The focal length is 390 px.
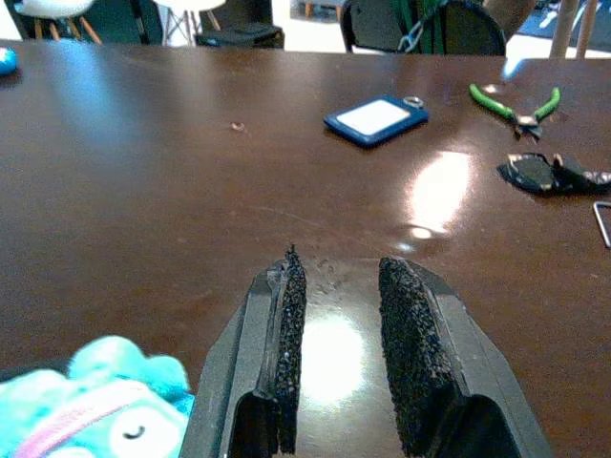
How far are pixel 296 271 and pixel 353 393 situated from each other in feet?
0.378

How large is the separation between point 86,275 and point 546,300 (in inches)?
11.45

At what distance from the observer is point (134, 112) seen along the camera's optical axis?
485mm

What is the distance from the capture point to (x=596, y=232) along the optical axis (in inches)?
11.18

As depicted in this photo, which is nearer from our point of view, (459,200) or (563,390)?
(563,390)

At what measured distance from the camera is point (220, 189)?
34.2 cm

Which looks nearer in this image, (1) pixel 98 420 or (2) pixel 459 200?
(1) pixel 98 420

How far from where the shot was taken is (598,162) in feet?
1.224

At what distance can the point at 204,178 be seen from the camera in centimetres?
35.7

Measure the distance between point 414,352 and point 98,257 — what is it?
0.254 meters

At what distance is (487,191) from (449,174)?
40 mm

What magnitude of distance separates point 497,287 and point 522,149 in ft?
0.717

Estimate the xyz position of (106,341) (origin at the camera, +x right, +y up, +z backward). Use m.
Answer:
(-0.093, -0.055, -0.180)

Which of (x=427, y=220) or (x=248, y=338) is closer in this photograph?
(x=248, y=338)

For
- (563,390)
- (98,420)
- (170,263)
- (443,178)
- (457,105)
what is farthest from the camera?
(457,105)

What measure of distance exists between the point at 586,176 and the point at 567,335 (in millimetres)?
181

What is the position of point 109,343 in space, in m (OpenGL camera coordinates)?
(-0.092, -0.055, -0.180)

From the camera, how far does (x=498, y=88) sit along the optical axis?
1.713 ft

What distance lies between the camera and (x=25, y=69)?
0.619m

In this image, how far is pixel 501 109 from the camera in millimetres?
456

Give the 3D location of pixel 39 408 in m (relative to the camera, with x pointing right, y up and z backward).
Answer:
(-0.100, -0.069, -0.145)

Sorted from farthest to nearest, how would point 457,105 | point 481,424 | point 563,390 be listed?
point 457,105 → point 563,390 → point 481,424

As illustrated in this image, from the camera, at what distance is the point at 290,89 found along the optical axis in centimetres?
54.6
